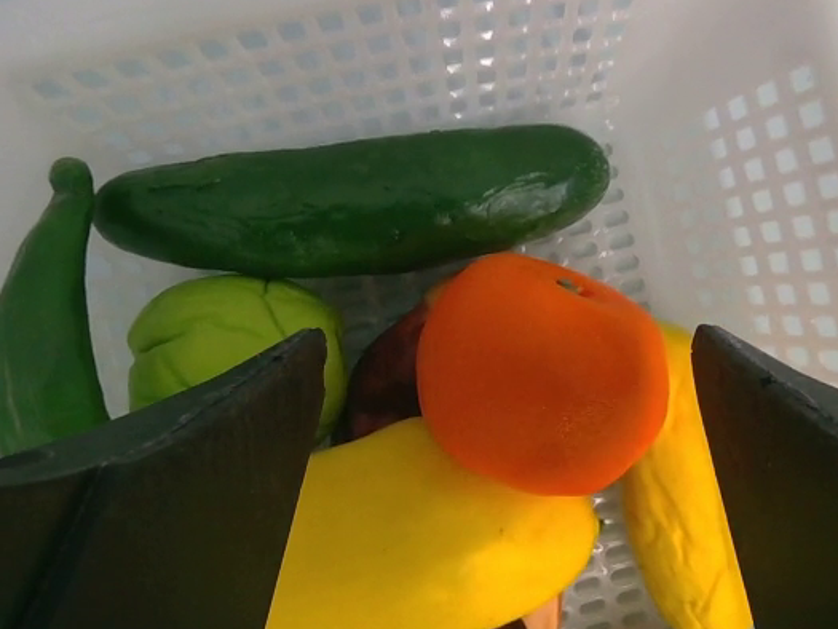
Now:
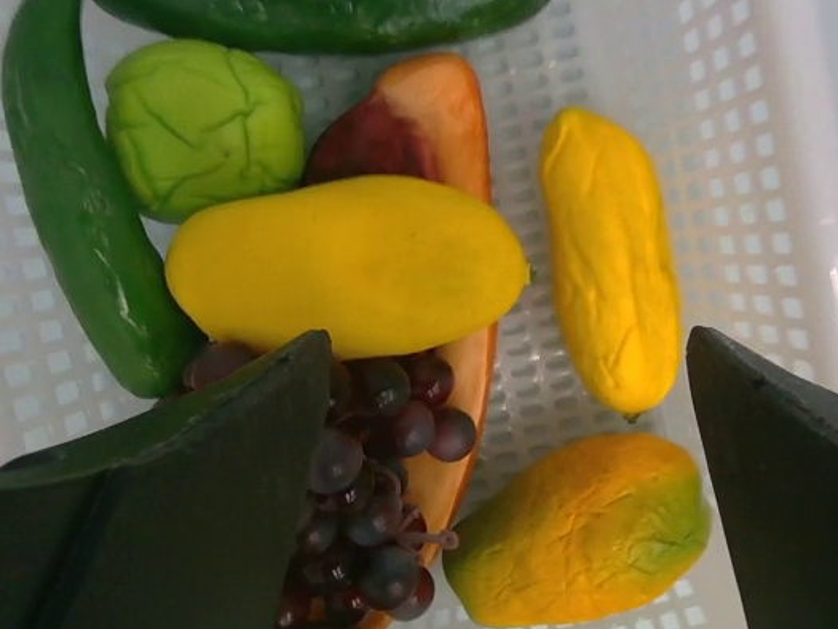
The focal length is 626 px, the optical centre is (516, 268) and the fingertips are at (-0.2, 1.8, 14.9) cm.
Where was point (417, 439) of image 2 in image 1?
out of view
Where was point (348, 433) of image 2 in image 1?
out of view
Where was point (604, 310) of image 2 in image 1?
[691, 553]
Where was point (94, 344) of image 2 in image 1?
out of view
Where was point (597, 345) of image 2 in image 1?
[684, 588]
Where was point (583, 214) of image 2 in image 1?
[665, 450]
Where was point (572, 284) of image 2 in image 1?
[653, 522]
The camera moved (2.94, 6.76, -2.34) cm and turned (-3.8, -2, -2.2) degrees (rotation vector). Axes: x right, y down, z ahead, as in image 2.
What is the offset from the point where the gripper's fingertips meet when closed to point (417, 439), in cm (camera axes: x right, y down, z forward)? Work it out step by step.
In image 1: out of view, so can't triangulate
Depth ≈ 21.4 cm
Right of the camera = (x − centre x) × depth / focal length = (417 − 516) × 21.4 / 626 = -3.4 cm
Down from the camera = (y − centre y) × depth / focal length = (439 − 268) × 21.4 / 626 = 5.8 cm
Offset = (right, down, depth) − fingertips = (-3.4, 5.8, 21.4) − (-0.2, 1.8, 14.9) = (-3.2, 4.0, 6.5) cm
Is that point where the fingertips would close? no
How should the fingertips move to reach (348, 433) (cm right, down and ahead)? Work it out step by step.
In image 1: out of view, so can't triangulate
Depth ≈ 21.1 cm
Right of the camera = (x − centre x) × depth / focal length = (348 − 516) × 21.1 / 626 = -5.7 cm
Down from the camera = (y − centre y) × depth / focal length = (433 − 268) × 21.1 / 626 = 5.6 cm
Offset = (right, down, depth) − fingertips = (-5.7, 5.6, 21.1) − (-0.2, 1.8, 14.9) = (-5.5, 3.8, 6.2) cm
Is that point where the fingertips would close? no
